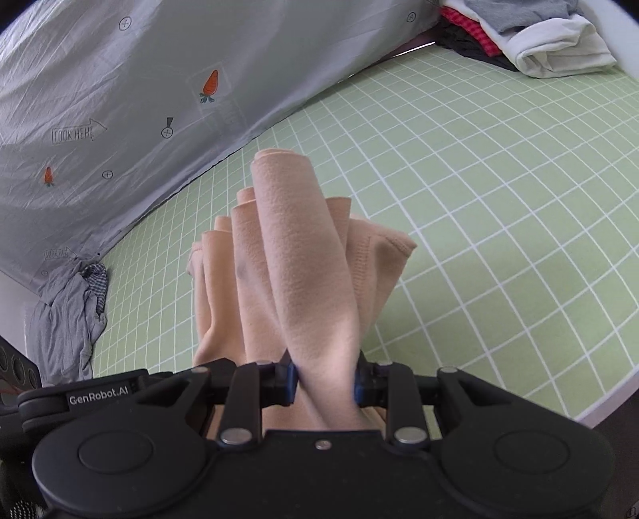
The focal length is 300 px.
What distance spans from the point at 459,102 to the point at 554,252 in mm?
282

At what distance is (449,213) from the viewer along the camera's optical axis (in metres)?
0.281

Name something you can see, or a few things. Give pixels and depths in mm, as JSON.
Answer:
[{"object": "peach garment", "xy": [296, 259], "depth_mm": 110}]

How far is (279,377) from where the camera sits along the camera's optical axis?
9.0 centimetres

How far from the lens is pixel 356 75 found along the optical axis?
53.5 centimetres

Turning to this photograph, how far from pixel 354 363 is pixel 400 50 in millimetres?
682

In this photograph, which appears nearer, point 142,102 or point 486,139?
point 486,139

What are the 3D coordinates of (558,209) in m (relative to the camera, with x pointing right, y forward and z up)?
(0.230, 0.225, 0.067)

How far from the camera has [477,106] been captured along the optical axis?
0.339 metres

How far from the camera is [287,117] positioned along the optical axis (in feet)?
1.820

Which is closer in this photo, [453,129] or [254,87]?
[453,129]

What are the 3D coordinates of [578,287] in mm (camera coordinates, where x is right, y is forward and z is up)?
(216, 188, -9)

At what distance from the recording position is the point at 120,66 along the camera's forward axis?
13.36 inches

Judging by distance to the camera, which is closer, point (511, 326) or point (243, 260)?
point (243, 260)

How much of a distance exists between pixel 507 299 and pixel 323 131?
39.3 centimetres

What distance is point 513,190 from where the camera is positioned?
25.8cm

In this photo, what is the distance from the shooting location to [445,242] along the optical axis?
0.268 m

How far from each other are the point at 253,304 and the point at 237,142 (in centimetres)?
55.8
